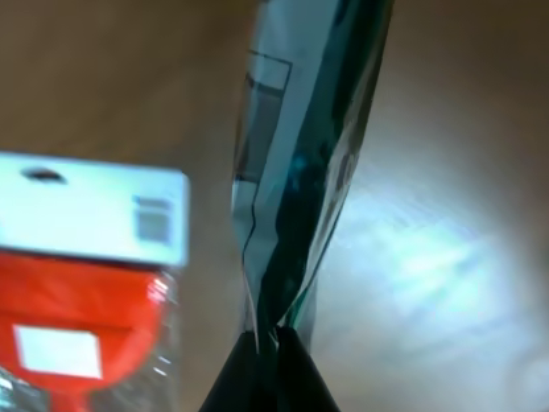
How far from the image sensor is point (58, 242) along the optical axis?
0.293 metres

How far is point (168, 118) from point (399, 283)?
0.193 m

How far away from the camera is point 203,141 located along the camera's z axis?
26.9cm

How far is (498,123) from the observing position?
25.5 cm

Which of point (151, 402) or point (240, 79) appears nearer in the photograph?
point (240, 79)

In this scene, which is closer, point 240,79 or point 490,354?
point 240,79

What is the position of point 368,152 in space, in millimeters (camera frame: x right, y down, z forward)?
(58, -33, 267)

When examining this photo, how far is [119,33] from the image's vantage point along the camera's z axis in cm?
24.4

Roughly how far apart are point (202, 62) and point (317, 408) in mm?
224

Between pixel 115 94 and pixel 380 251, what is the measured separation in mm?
200

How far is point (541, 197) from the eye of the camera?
0.273m

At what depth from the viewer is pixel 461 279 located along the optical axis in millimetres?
301

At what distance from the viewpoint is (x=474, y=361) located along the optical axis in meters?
0.331

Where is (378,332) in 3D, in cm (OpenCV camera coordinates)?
(7.8, 9.5, 32.4)

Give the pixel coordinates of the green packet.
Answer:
[305,172]

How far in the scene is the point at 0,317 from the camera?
0.314 m

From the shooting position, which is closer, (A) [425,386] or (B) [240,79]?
(B) [240,79]

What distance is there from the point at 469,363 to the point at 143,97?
12.07 inches
